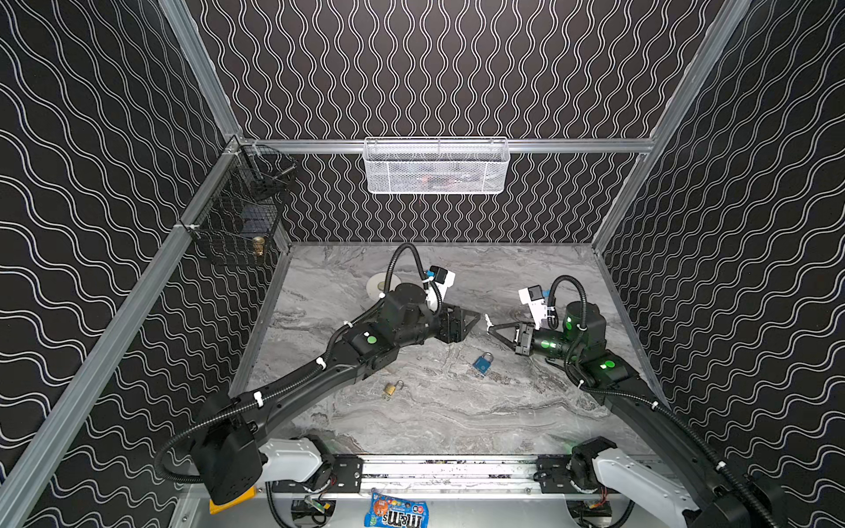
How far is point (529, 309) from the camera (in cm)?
68.0
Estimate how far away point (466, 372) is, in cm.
91.7
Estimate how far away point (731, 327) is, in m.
0.698
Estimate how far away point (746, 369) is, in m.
0.668
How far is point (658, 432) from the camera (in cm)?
48.1
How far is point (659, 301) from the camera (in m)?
0.925
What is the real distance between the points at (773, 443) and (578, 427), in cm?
34.8
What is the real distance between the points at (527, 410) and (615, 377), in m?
0.349
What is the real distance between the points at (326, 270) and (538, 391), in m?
0.778
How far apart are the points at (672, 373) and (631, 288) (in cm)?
29.1
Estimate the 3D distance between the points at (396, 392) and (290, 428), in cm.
27.6
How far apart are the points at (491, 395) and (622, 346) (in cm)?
42.7
